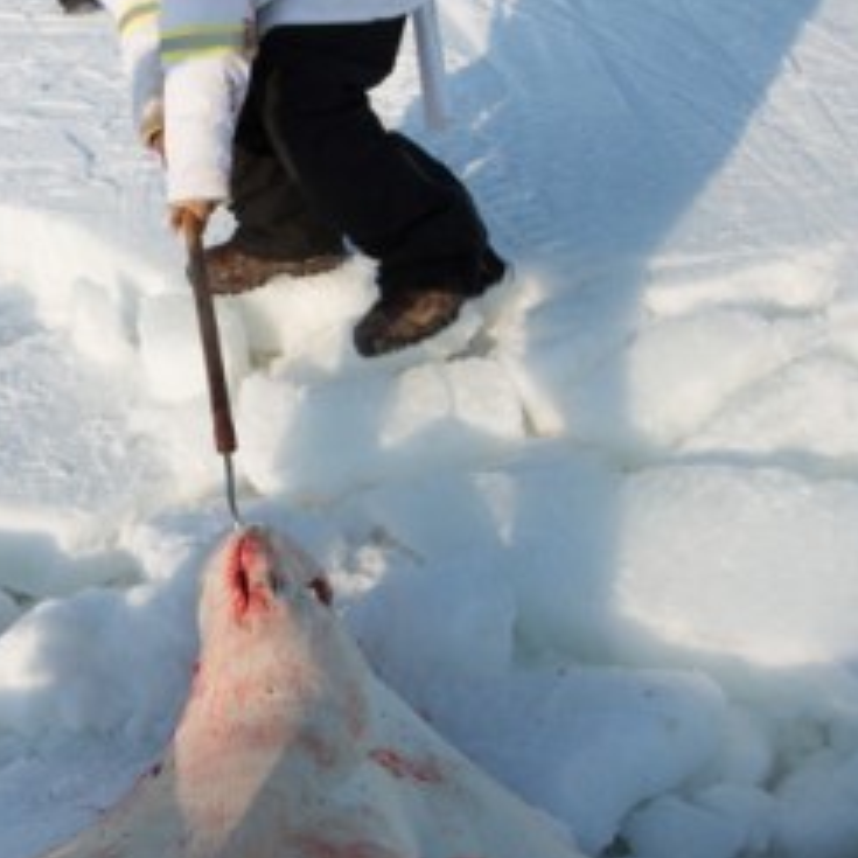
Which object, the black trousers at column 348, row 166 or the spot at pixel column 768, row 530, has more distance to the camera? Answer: black trousers at column 348, row 166
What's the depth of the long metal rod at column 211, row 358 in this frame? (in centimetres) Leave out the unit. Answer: 298.7
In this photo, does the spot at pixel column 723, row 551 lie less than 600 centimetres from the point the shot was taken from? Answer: yes
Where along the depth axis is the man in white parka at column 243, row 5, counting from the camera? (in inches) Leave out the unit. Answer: 126.5
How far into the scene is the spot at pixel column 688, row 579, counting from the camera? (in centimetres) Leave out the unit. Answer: 256.0
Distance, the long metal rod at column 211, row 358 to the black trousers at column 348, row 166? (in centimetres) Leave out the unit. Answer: 65.3
